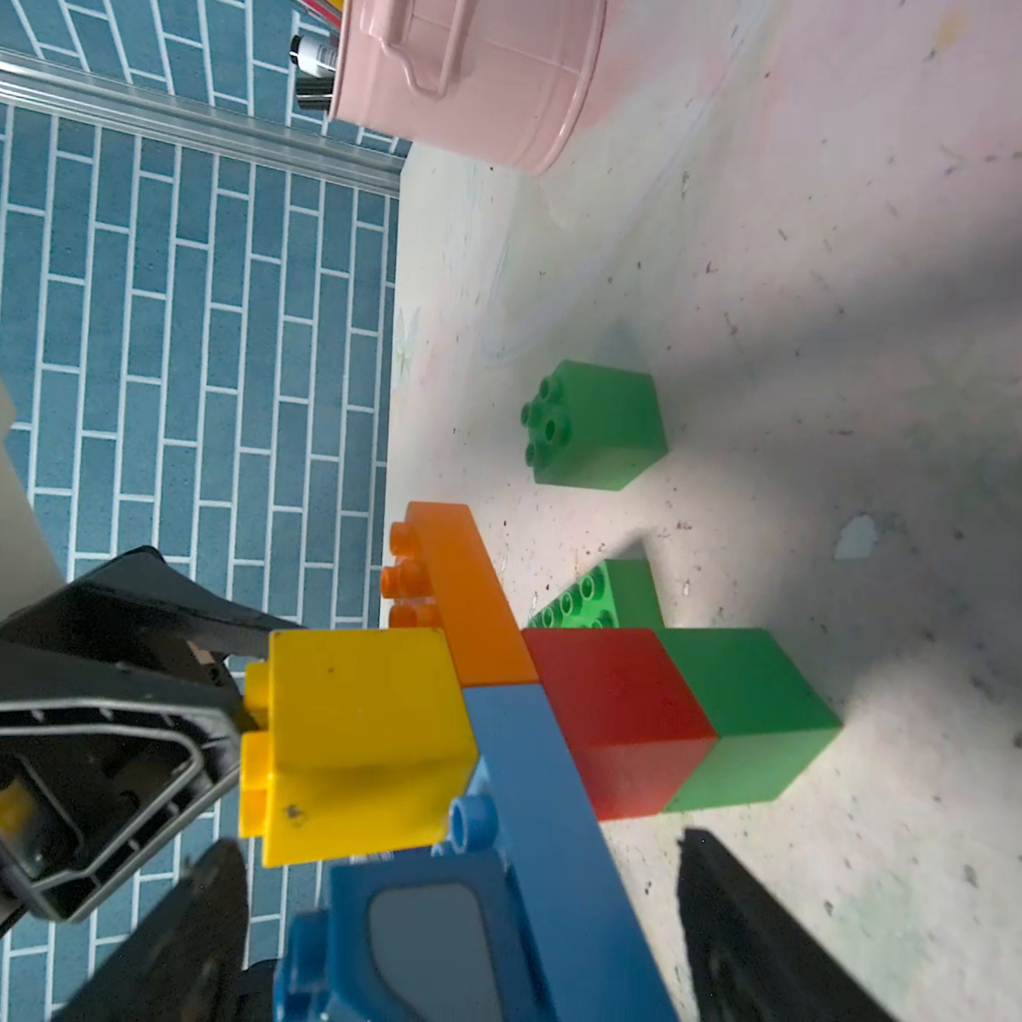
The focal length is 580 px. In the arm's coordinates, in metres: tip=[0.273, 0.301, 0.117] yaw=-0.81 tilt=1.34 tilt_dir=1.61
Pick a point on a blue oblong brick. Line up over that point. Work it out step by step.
Blue oblong brick: pixel (533, 795)
Where the gripper would land: (478, 856)
Gap right in the image ≈ -0.002 m
Gap up in the image ≈ 0.008 m
Image right, in the arm's axes = (cos(yaw), sin(yaw)) = (cos(-0.81), sin(-0.81)) = (0.689, -0.724)
Image up, in the arm's axes = (-sin(yaw), cos(yaw)) = (0.724, 0.689)
Move = gap right × image right + gap up × image up = -0.002 × (0.689, -0.724) + 0.008 × (0.724, 0.689) = (0.004, 0.007) m
Goal = tip + move = (0.273, 0.301) + (0.004, 0.007) = (0.277, 0.308) m
Distance to move = √(0.004² + 0.007²) = 0.008 m
Lined up to begin with (within 0.02 m)? 0.008 < 0.02, so yes
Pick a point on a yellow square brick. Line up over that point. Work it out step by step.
Yellow square brick: pixel (354, 733)
Where the gripper would land: (478, 856)
Gap right in the image ≈ -0.013 m
Gap up in the image ≈ 0.018 m
Image right, in the arm's axes = (cos(yaw), sin(yaw)) = (cos(-0.81), sin(-0.81)) = (0.689, -0.724)
Image up, in the arm's axes = (-sin(yaw), cos(yaw)) = (0.724, 0.689)
Move = gap right × image right + gap up × image up = -0.013 × (0.689, -0.724) + 0.018 × (0.724, 0.689) = (0.004, 0.022) m
Goal = tip + move = (0.273, 0.301) + (0.004, 0.022) = (0.277, 0.323) m
Distance to move = √(0.004² + 0.022²) = 0.022 m
Lined up to begin with (within 0.02 m)? 0.022 ≥ 0.02, so no
